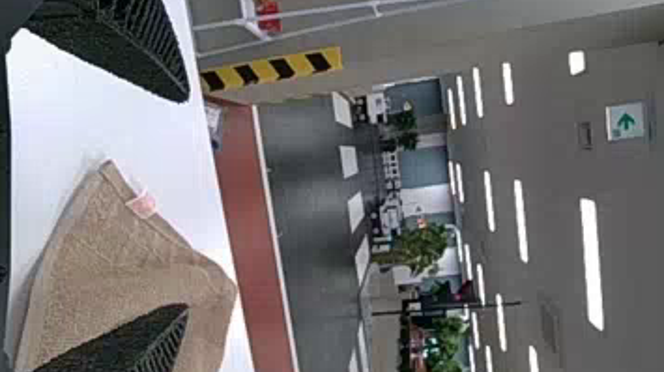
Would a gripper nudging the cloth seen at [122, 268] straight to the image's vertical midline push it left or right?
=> right
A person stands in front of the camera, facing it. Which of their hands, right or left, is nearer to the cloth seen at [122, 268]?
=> right
